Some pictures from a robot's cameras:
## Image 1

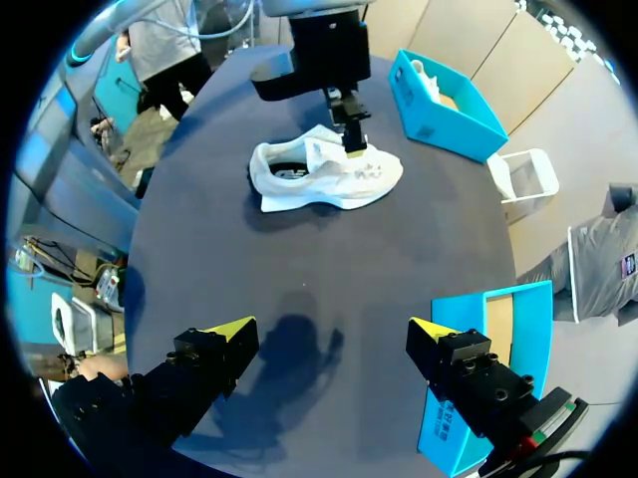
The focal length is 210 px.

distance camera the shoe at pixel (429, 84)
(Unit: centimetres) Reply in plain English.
Seen from the camera, the shoe at pixel (429, 84) lies at a depth of 45.3 cm.
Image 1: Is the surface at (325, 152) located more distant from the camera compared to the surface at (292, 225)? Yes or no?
No.
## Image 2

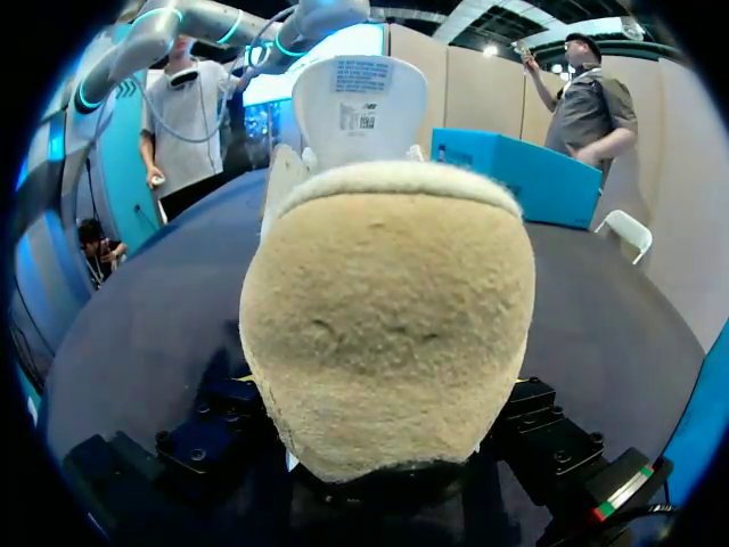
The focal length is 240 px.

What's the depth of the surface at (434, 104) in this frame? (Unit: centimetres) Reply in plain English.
From the viewpoint of this photo, the surface at (434, 104) is 165.8 cm away.
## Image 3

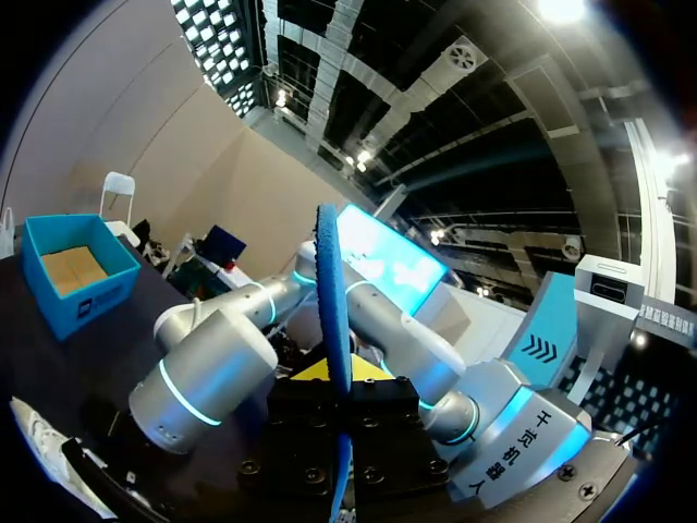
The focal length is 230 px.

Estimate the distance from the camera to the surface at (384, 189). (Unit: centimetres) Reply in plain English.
The estimated depth of the surface at (384, 189) from the camera is 838.7 cm.
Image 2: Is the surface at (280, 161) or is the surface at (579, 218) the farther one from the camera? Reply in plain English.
Of the two, the surface at (280, 161) and the surface at (579, 218), the farther is the surface at (579, 218).
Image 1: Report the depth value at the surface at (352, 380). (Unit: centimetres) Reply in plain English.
From the lens, the surface at (352, 380) is about 31.0 cm away.
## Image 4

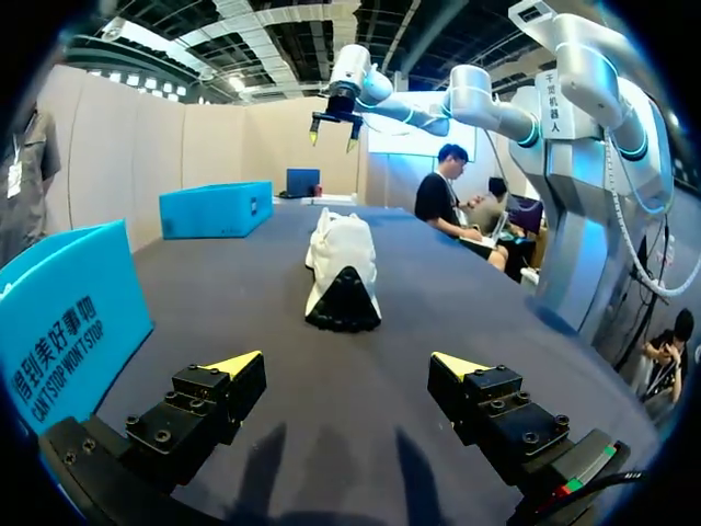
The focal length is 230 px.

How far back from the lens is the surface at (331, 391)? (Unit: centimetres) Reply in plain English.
From the viewpoint of this photo, the surface at (331, 391) is 18.0 cm away.
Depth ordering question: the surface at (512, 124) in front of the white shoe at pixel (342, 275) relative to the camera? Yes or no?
No.
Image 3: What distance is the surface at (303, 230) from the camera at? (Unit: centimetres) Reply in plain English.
In camera coordinates, the surface at (303, 230) has a depth of 224.6 cm.
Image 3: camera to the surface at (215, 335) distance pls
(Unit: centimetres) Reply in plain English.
From the lens, the surface at (215, 335) is about 19.7 cm away.
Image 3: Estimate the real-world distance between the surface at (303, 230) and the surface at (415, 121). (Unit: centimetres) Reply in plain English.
distance from the surface at (303, 230) to the surface at (415, 121) is roughly 453.7 cm
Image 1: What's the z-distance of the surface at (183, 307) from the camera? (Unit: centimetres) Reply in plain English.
The estimated depth of the surface at (183, 307) from the camera is 29.7 cm.
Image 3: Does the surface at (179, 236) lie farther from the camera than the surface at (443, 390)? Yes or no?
Yes.
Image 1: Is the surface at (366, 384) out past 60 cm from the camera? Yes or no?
No.
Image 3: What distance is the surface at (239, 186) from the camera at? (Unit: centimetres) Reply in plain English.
Along the camera's viewing axis, the surface at (239, 186) is 215.2 cm out.
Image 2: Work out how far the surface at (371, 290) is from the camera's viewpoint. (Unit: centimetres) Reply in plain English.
The image puts the surface at (371, 290) at a depth of 4.6 cm.
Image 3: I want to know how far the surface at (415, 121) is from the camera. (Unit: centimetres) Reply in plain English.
The image puts the surface at (415, 121) at a depth of 466.3 cm.
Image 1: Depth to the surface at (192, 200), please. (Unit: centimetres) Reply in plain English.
The surface at (192, 200) appears at a camera distance of 35.2 cm.
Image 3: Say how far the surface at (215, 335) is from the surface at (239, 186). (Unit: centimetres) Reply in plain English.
The vector from the surface at (215, 335) to the surface at (239, 186) has a length of 238.2 cm.
